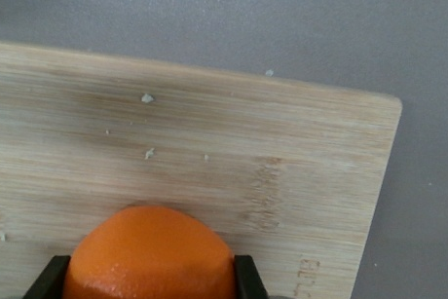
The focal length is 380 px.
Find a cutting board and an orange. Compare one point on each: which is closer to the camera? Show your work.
Cutting board: at (7, 148), depth ≈ 16.5 cm
Orange: at (149, 284), depth ≈ 12.6 cm
Comparison: 12.6 < 16.5
Closer to the camera: orange
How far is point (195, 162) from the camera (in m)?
0.170
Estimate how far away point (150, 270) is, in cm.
12.9
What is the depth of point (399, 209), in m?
0.197
